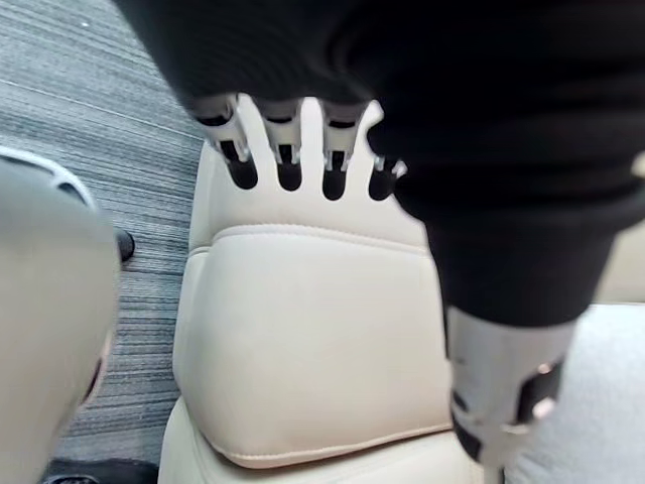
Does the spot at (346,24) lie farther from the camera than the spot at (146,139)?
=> no
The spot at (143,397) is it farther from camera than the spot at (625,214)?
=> yes
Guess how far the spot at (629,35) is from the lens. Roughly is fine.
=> about 0.04m
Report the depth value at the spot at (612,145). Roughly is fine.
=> about 0.04m
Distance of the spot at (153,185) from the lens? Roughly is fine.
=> about 0.56m
